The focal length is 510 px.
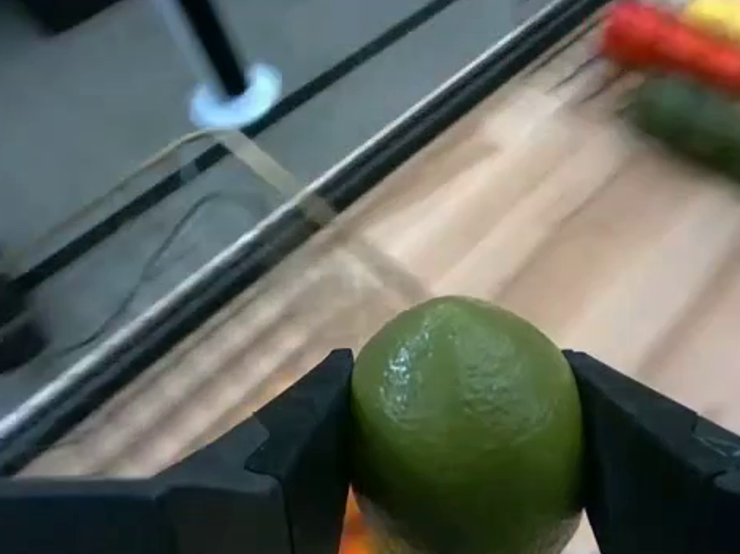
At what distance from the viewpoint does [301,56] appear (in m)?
1.951

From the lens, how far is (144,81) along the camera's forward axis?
1.905 meters

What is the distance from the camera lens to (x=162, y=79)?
189.7cm

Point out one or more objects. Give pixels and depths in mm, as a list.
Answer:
- green lime [465, 421]: 78 mm

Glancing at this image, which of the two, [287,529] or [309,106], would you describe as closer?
[287,529]

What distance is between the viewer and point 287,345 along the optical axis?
1.155 feet

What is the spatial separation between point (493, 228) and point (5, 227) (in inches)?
68.89

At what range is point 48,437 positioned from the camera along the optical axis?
33.8 centimetres

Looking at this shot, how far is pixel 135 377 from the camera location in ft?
1.179

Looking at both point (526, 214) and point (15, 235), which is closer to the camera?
point (526, 214)

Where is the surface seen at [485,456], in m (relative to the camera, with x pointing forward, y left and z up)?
(0.076, -0.018, -0.027)

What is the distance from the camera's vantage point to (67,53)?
2.066 meters

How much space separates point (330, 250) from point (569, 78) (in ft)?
0.840

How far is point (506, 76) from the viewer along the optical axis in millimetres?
441

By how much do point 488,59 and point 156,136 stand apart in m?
1.563

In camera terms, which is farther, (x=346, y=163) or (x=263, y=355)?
(x=346, y=163)

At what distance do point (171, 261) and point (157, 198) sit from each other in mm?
255

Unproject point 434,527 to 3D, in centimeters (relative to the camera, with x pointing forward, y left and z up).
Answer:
(7.8, -1.0, -3.9)
